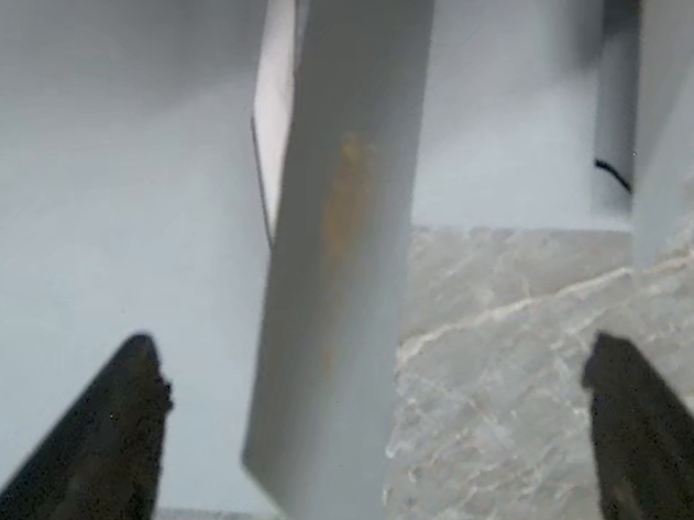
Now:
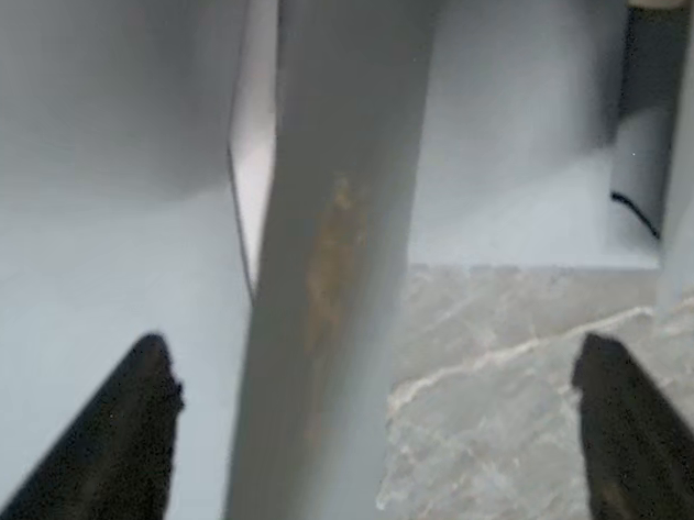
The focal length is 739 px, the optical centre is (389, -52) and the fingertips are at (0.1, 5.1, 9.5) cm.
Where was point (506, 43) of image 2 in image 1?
[497, 23]
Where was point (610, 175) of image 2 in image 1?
[593, 144]
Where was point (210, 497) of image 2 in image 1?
[232, 446]
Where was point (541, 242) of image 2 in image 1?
[533, 206]
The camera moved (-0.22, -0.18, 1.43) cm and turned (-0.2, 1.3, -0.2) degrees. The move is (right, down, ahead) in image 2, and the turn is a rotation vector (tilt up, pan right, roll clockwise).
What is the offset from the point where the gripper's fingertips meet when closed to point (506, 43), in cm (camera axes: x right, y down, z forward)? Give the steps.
Match in image 1: (497, 23)
Lens distortion: small
With the camera's turn undone = (497, 23) rotated by (0.2, -1.3, 0.2) degrees = (480, 21)
Shift in x = 480 - 506 = -26 px
Pixels from centre = 480 - 389 = 91 px
Depth = (focal length · move right - pixels from centre · move ahead) / shift = (739 · (-0.22) - 91 · 1.43) / (-26) = (-162.58 - 130.13) / (-26) = -292.71 / (-26) = 11.3 cm
Right of the camera = (x - centre x) · depth / focal length = (506 - 389) · 11.3 / 739 = 1.8 cm
Down from the camera = (y - centre y) · depth / focal length = (43 - (-52)) · 11.3 / 739 = 1.5 cm
Offset = (right, down, depth) - fingertips = (1.8, 1.5, 11.3) - (0.1, 5.1, 9.5) = (1.7, -3.6, 1.8) cm
Between the fingers? no
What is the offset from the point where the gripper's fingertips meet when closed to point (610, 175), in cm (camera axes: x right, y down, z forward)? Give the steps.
Match in image 1: (593, 144)
Lens distortion: small
With the camera's turn undone = (593, 144) rotated by (0.2, -1.3, 0.2) degrees = (574, 141)
Shift in x = 574 - 610 = -36 px
Pixels from centre = 574 - 389 = 185 px
Depth = (focal length · move right - pixels from centre · move ahead) / shift = (739 · (-0.22) - 185 · 1.43) / (-36) = (-162.58 - 264.55) / (-36) = -427.13 / (-36) = 11.9 cm
Right of the camera ≈ 3.6 cm
Down from the camera ≈ 3.4 cm
Offset = (right, down, depth) - fingertips = (3.6, 3.4, 11.9) - (0.1, 5.1, 9.5) = (3.5, -1.7, 2.4) cm
Between the fingers? no
